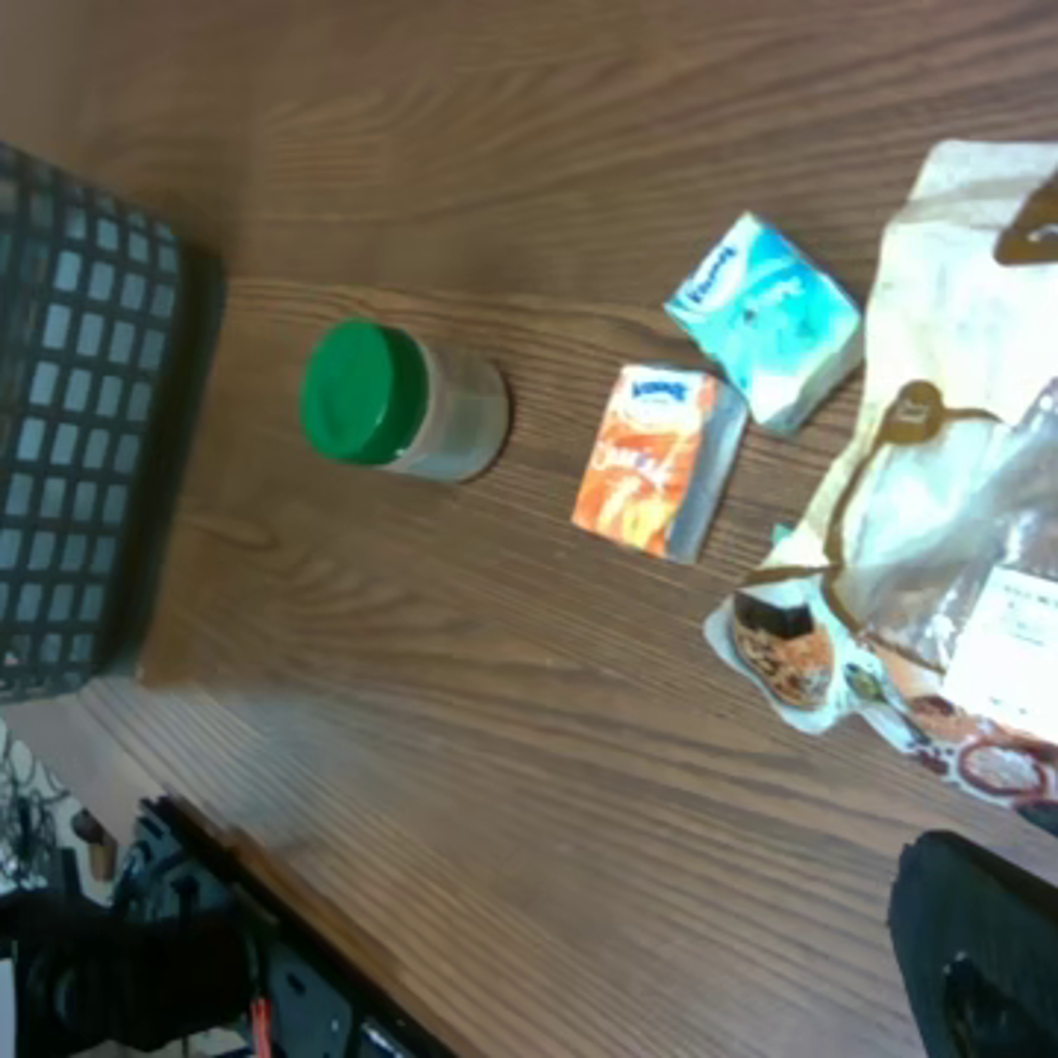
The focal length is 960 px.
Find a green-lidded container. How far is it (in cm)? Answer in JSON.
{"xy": [404, 401], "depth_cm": 42.5}
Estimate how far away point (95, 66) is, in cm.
89.6
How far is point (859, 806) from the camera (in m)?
0.343
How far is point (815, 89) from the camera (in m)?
0.385
